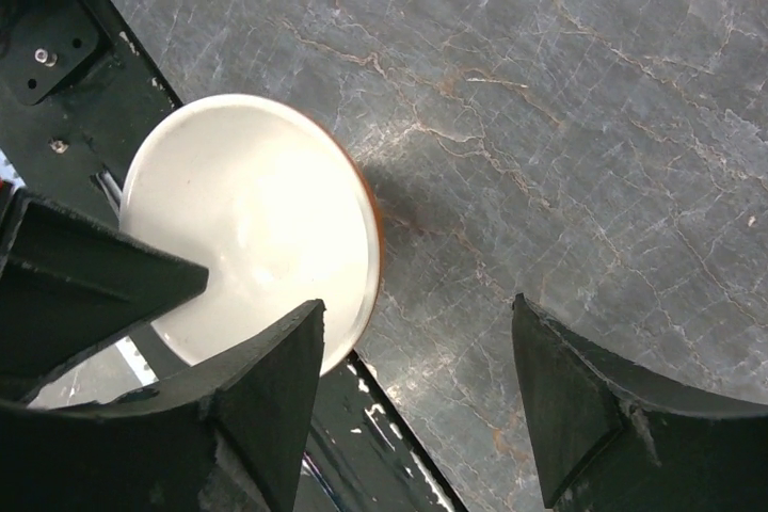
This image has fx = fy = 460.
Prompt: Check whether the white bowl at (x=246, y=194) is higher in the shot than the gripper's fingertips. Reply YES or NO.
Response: YES

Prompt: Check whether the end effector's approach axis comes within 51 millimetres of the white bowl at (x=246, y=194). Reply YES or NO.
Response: NO

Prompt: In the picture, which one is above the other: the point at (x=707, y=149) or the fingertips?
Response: the point at (x=707, y=149)

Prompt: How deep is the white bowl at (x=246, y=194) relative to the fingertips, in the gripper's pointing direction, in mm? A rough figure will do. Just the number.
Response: 75

